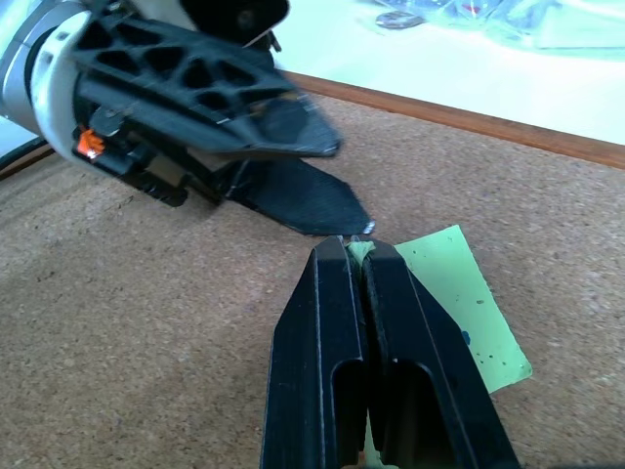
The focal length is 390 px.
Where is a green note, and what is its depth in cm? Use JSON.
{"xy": [469, 313], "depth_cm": 13.6}
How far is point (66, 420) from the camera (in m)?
0.125
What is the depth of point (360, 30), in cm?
39.5
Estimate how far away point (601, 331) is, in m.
0.127
